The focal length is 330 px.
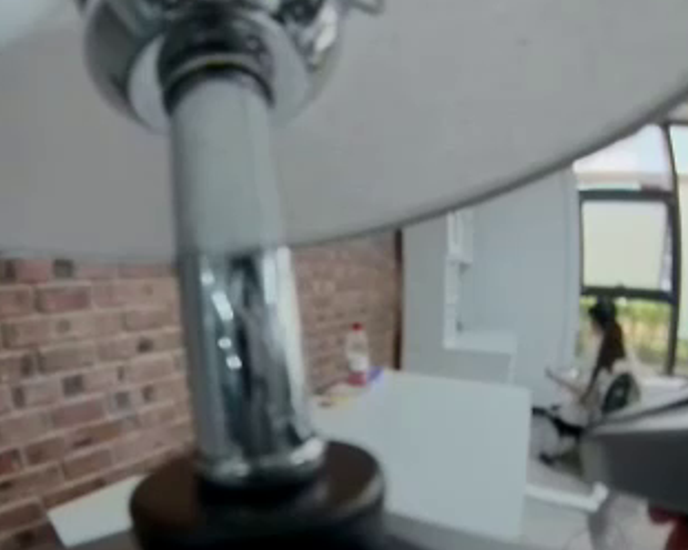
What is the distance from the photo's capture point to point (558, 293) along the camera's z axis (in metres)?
2.666

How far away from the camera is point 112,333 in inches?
22.78

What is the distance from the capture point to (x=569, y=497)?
0.715 metres

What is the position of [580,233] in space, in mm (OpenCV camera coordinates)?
(2046, -413, 2743)

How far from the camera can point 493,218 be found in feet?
9.512

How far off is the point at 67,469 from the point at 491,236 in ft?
10.282

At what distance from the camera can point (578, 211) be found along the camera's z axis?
8.656 ft

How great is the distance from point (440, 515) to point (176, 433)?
2.047 ft

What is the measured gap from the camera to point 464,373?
1748mm

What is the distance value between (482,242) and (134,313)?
2.851 meters

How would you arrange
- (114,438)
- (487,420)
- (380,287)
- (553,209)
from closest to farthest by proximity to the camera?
1. (114,438)
2. (487,420)
3. (380,287)
4. (553,209)

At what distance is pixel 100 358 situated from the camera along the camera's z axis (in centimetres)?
55.1

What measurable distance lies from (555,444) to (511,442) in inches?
75.64

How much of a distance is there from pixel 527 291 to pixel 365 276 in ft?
6.037

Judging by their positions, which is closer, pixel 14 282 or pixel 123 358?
pixel 14 282

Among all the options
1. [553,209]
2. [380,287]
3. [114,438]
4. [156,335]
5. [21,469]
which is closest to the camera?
[21,469]

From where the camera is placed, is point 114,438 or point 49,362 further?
point 114,438

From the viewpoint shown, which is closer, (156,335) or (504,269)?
(156,335)

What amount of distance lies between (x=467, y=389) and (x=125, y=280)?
1.057 meters

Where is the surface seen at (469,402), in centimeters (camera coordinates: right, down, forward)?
(38.3, 36.4, 94.0)

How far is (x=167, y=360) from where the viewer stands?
2.264ft

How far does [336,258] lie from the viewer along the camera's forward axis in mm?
1395

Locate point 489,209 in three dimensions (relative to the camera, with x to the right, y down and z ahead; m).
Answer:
(1.257, -0.584, 2.914)
